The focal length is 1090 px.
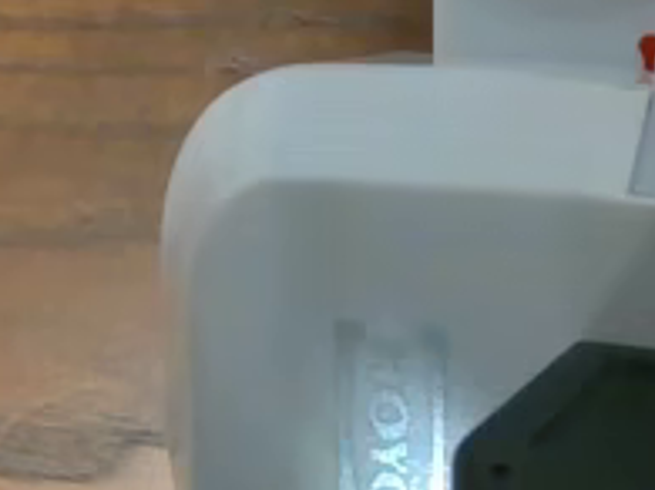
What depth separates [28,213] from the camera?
163 millimetres

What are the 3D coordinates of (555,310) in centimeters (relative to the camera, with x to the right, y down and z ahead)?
(1.5, 0.4, 7.1)

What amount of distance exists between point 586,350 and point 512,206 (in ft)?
0.035

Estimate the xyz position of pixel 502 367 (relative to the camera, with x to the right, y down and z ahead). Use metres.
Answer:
(0.012, 0.008, 0.073)

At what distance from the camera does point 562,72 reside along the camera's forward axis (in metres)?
0.099

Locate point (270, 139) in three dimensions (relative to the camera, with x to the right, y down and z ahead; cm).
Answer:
(-0.4, -0.8, 8.1)

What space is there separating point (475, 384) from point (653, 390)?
0.015m

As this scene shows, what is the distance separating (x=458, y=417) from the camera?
7.5 centimetres

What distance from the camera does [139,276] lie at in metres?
0.157

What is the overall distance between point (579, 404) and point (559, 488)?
11 mm

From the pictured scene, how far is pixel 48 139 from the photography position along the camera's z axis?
0.158m

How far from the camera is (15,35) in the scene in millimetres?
157

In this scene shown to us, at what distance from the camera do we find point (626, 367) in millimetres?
65

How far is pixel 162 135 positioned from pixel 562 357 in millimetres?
94

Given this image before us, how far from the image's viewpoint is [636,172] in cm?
7.0

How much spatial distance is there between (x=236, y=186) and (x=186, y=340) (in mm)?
14

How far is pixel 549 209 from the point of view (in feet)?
0.231
